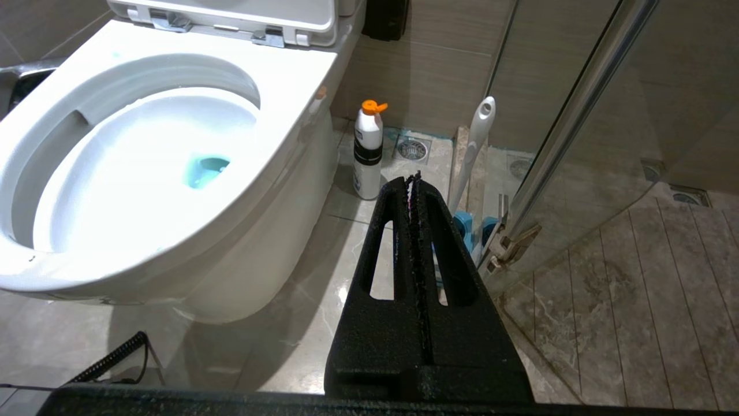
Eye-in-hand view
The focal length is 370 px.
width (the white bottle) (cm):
6.4
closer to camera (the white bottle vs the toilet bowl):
toilet bowl
